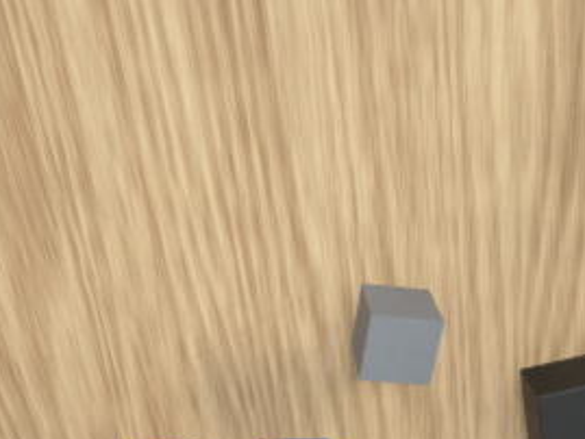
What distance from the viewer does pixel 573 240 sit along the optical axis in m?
0.327

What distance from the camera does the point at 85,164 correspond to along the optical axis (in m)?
0.308

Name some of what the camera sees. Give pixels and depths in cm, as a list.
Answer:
- cube (396, 335): 30.4 cm

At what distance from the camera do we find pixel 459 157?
0.312 meters

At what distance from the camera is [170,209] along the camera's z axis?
12.43 inches

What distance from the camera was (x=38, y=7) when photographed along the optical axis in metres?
0.287

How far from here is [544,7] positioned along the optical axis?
0.293 meters

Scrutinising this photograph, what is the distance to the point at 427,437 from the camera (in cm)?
36.1

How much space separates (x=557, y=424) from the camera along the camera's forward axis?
1.084 ft
